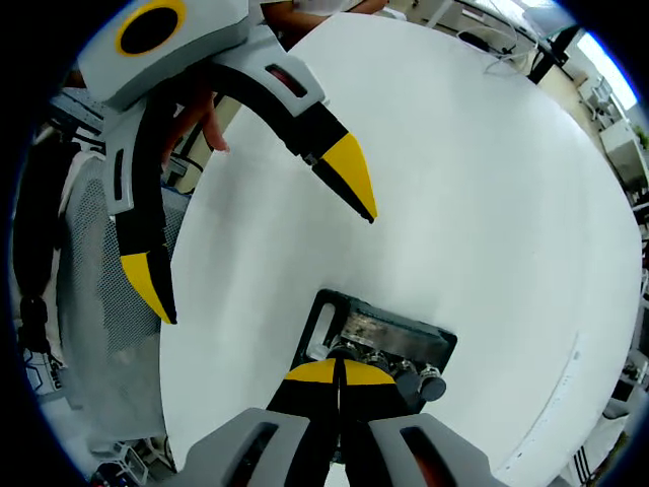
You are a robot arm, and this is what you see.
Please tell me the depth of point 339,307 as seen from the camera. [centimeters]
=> 18.2 cm
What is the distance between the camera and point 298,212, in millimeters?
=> 195 mm
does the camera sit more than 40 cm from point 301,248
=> Nope
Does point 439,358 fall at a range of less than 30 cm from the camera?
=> Yep
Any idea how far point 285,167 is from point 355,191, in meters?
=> 0.123 m
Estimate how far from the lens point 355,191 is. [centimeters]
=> 10.8 cm
